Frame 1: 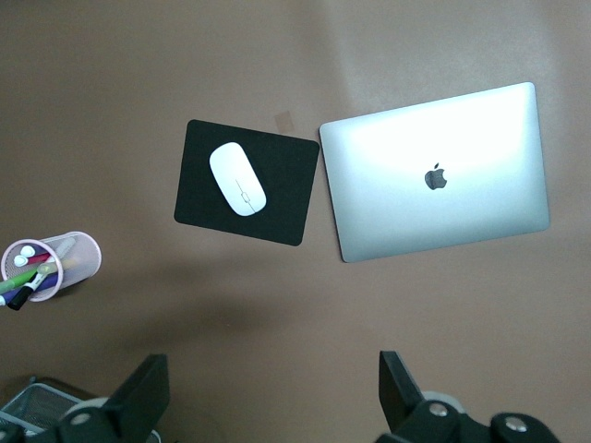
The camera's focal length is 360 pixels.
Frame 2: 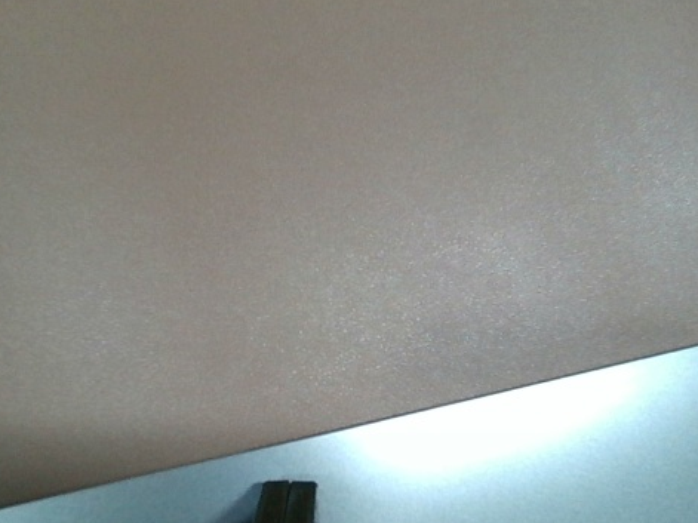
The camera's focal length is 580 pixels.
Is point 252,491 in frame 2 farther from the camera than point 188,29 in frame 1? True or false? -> False.
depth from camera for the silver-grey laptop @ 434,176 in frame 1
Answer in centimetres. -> 51.6
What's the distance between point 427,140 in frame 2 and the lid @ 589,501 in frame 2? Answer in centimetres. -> 12.6
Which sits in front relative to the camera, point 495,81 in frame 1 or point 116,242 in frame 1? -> point 495,81 in frame 1
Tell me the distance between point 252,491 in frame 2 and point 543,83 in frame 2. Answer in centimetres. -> 16.9
